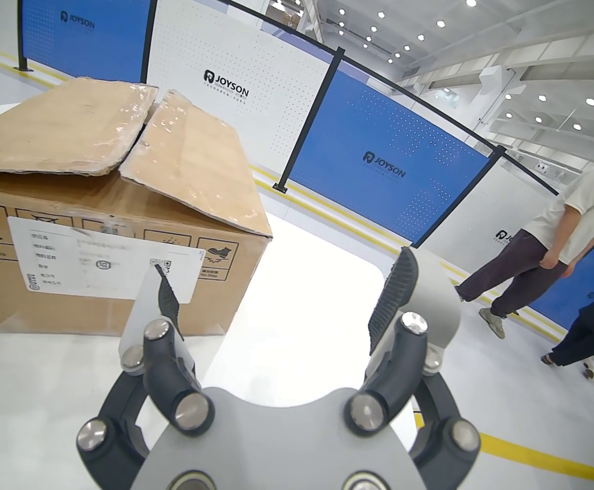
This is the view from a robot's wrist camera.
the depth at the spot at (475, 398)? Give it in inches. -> 49.3
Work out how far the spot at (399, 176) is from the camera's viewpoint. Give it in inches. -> 81.3
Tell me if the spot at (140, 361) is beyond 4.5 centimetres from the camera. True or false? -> true
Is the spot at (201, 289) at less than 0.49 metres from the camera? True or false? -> true
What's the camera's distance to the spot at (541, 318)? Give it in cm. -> 250.8
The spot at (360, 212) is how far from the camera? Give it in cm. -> 231.5
